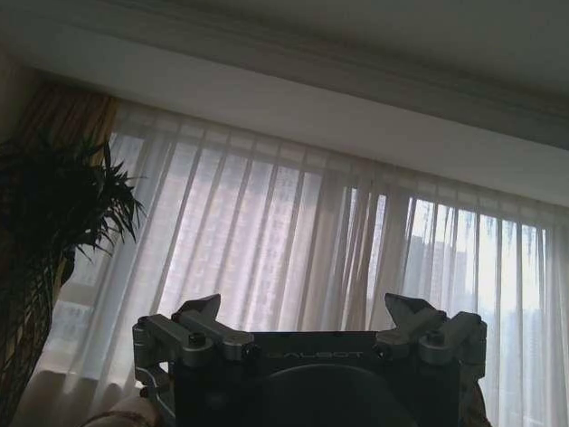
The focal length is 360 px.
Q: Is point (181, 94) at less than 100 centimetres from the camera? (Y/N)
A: N
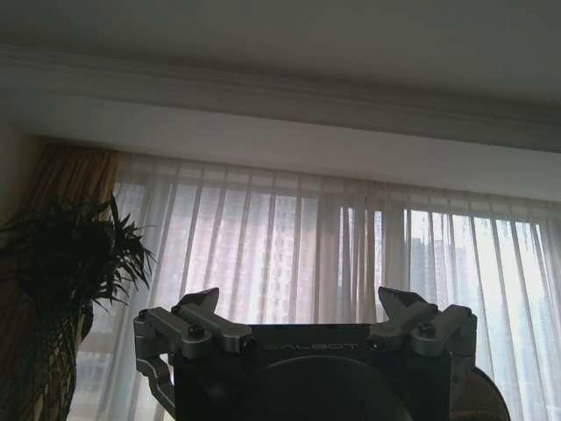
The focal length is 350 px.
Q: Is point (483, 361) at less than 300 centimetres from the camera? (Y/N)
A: Y
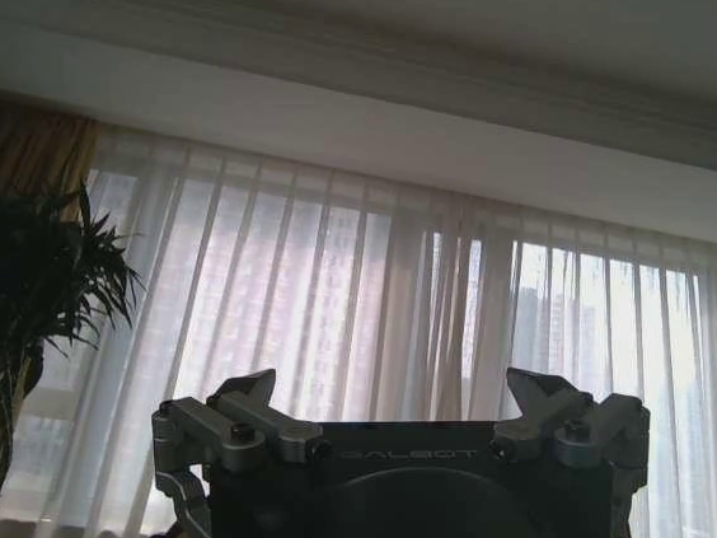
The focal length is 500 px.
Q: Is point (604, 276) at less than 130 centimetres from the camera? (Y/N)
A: N
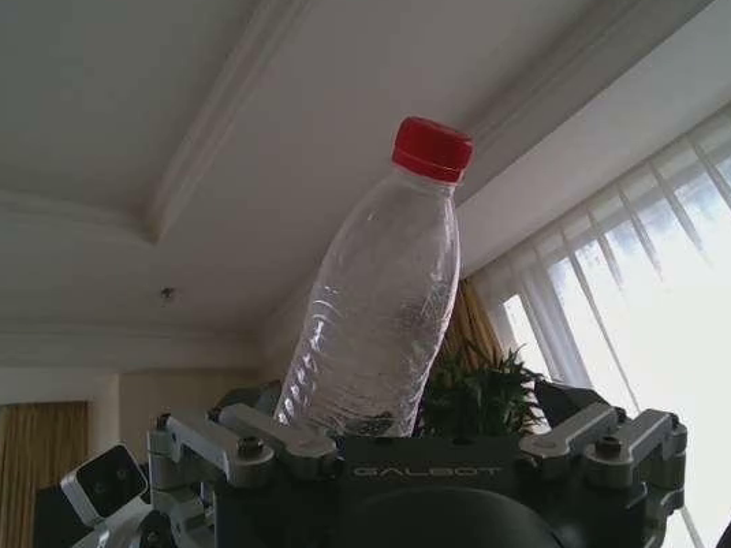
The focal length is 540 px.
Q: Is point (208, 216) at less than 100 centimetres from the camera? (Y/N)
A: N
